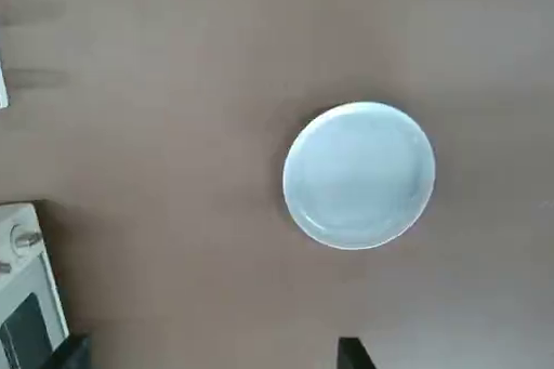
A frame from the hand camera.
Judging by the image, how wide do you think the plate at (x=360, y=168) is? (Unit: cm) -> 18.4
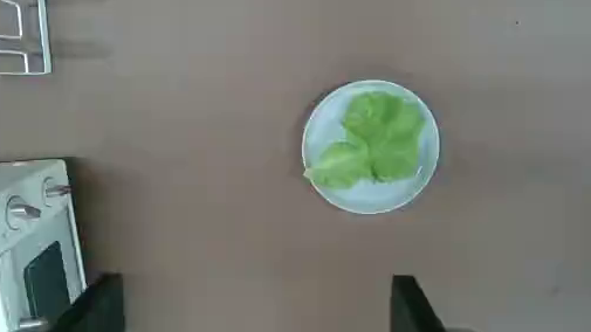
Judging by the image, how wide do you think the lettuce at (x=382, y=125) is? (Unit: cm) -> 11.2
